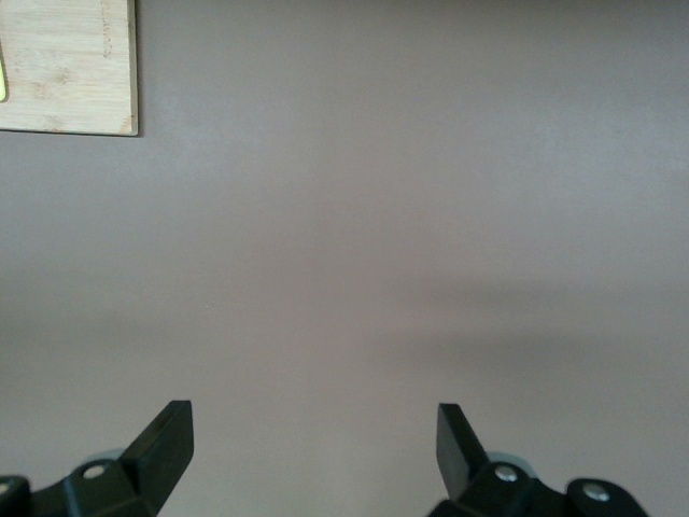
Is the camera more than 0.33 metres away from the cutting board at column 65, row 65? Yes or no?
yes
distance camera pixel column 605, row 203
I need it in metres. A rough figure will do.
0.53 metres or so.
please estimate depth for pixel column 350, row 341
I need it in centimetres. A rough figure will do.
I'd say 56 centimetres.
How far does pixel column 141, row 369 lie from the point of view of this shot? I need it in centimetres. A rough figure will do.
Roughly 57 centimetres from the viewpoint.
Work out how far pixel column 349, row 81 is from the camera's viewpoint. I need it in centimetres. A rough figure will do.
Maybe 51 centimetres.
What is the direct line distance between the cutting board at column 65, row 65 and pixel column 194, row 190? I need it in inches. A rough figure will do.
It comes to 8 inches.
